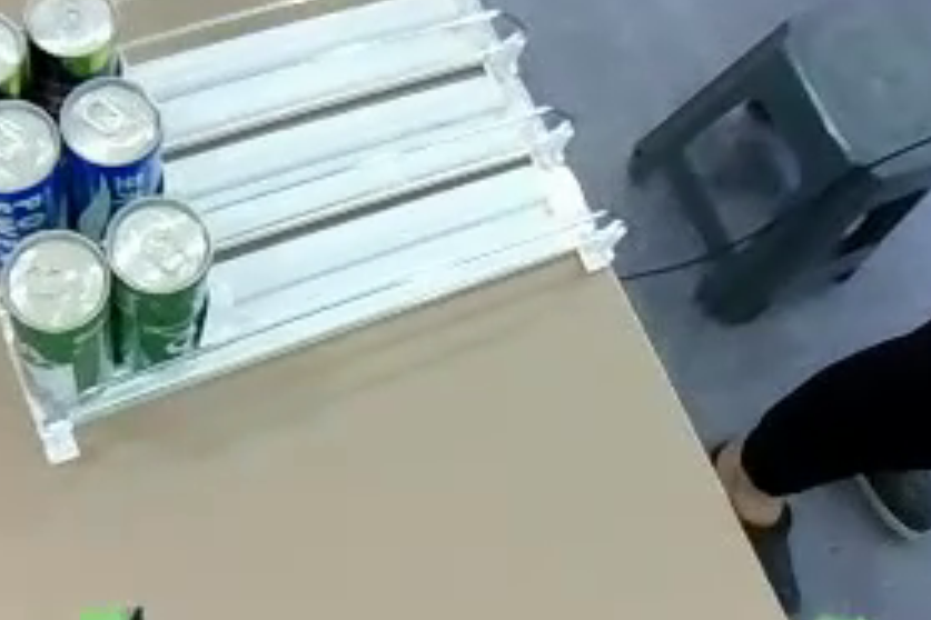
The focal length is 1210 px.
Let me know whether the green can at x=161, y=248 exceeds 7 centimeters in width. nope
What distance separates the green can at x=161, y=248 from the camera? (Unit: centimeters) approx. 57.1 centimeters
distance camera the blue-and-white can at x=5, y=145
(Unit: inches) approx. 22.4 inches
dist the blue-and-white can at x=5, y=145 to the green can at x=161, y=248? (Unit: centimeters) approx. 9.8 centimeters
